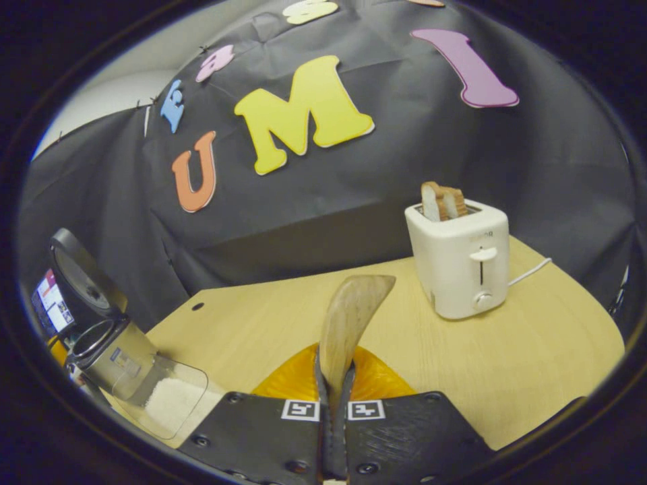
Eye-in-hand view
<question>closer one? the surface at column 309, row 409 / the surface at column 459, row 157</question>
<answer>surface at column 309, row 409</answer>
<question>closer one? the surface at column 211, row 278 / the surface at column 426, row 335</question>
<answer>surface at column 426, row 335</answer>
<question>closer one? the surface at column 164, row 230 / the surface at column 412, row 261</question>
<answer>surface at column 412, row 261</answer>
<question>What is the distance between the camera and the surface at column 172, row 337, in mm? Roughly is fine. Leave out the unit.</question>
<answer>487</answer>
